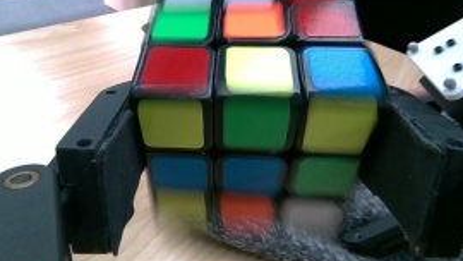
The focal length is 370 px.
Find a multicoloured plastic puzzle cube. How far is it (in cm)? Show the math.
Location: (259, 93)
Endpoints: (132, 98), (383, 98)
Size in the image = 383 - 132 = 251 px
True size ≈ 5.8 cm
Distance = focal length × true size / size in the image = 370 × 5.8 / 251 = 8.5 cm
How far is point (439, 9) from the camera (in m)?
1.17
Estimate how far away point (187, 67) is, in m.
0.09
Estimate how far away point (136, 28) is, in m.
0.52
